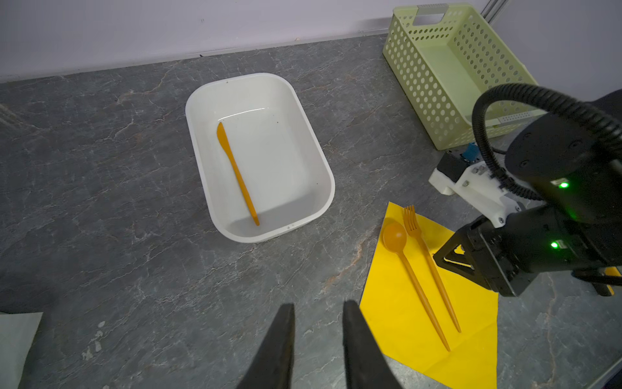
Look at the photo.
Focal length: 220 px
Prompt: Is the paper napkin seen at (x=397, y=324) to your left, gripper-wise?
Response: no

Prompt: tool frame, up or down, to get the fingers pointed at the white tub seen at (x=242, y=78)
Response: up

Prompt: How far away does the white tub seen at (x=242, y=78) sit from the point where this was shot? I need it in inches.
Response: 13.7

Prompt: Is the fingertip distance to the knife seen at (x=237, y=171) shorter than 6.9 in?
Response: no

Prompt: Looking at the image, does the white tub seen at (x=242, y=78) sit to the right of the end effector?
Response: no

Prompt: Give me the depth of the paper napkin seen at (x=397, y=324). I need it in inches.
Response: 12.0

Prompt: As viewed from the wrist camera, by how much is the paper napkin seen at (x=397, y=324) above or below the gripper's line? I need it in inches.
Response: down: 7.9

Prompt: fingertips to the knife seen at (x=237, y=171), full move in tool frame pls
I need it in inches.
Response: left: 4.7, down: 1.7, forward: 10.5

